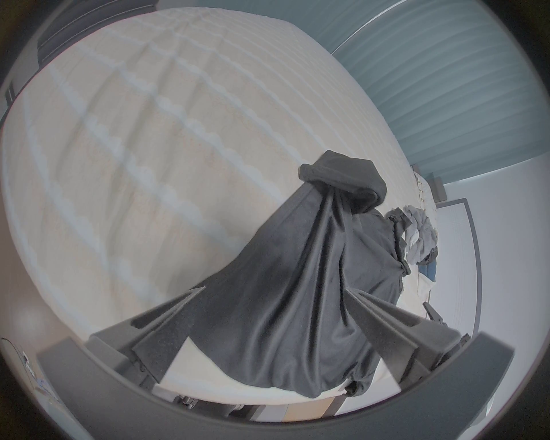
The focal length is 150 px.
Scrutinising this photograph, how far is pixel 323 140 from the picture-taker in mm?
246

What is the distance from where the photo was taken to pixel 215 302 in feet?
0.375

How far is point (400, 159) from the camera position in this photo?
2.234 feet

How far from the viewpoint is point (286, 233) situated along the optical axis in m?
0.163

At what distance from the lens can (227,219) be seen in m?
0.138

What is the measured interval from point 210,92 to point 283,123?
113 mm

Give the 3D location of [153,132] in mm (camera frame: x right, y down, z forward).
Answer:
(-121, -87, 109)

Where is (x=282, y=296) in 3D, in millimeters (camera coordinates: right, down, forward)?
(9, 82, 147)

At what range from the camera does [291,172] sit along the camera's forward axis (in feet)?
0.626

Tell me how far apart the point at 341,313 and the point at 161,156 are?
30.3 cm

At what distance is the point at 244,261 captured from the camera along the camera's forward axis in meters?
0.135

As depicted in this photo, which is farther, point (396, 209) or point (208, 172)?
point (396, 209)

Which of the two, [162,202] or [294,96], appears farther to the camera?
[294,96]

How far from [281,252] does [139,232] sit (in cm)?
13.5

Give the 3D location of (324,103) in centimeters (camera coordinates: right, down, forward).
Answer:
(12.1, -28.1, 29.0)

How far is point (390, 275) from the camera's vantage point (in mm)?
304

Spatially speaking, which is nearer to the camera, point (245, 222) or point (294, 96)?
point (245, 222)

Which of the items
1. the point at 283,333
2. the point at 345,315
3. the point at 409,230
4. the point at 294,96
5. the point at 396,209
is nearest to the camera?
the point at 283,333

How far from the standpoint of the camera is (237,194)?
14.8cm

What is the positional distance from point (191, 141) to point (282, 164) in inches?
4.33

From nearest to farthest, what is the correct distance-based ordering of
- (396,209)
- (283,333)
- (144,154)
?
(144,154), (283,333), (396,209)

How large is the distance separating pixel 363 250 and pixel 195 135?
1.016ft

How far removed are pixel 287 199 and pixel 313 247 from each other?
0.068m
